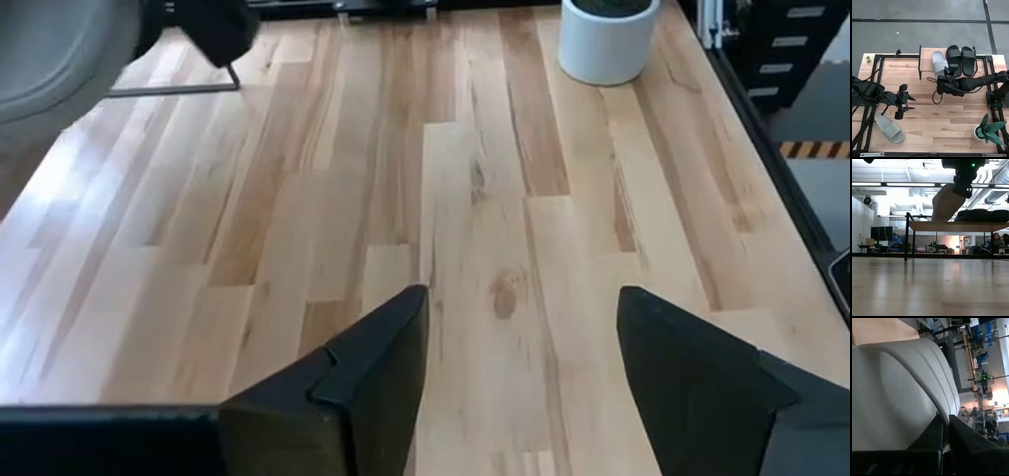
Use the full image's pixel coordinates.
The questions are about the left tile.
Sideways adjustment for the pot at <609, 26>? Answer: Right: 10.4 centimeters.
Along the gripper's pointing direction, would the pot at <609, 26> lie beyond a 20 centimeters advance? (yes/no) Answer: Yes.
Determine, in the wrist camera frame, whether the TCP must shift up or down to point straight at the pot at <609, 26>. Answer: Up.
